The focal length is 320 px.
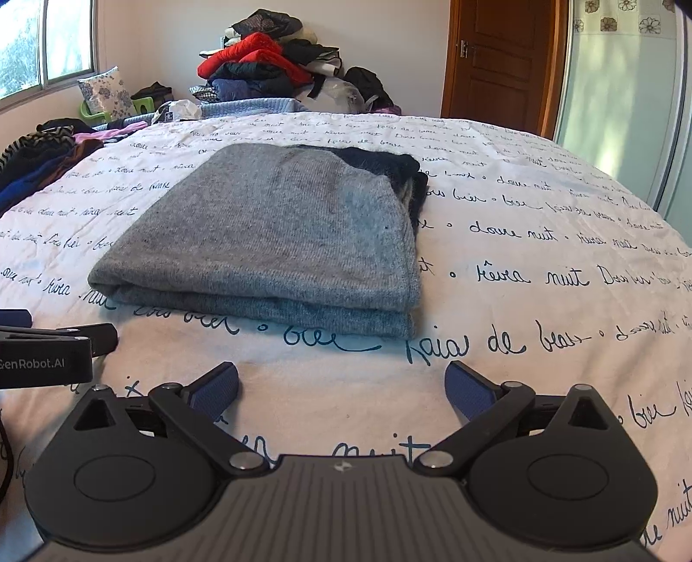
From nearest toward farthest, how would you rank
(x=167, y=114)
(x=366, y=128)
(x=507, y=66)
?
(x=366, y=128) < (x=167, y=114) < (x=507, y=66)

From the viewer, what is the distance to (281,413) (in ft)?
0.426

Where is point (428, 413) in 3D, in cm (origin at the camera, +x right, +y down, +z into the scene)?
(3.7, 5.4, 12.9)

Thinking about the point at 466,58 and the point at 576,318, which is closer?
the point at 576,318

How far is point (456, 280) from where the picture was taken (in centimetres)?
20.4

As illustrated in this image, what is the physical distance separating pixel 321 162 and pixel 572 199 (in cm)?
33.4

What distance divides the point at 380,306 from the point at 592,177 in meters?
0.571

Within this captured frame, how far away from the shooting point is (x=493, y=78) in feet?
6.334

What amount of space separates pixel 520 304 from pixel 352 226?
4.65 inches

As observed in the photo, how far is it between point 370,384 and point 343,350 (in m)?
0.023

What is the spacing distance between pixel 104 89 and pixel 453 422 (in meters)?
2.702

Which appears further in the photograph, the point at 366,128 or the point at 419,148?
the point at 366,128

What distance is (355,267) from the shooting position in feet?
0.553

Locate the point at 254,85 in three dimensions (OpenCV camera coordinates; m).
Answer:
(-0.502, -1.161, 1.537)

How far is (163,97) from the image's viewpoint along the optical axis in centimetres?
214.3

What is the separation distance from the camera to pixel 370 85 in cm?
194.2

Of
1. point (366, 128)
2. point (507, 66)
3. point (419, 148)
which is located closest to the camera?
point (419, 148)

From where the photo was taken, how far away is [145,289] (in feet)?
0.560

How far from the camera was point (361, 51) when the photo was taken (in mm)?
1957

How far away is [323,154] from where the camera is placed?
0.252m

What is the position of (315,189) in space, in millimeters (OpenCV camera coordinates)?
(-18, -68, 213)

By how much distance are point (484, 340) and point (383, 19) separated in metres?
2.603

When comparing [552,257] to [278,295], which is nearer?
[278,295]
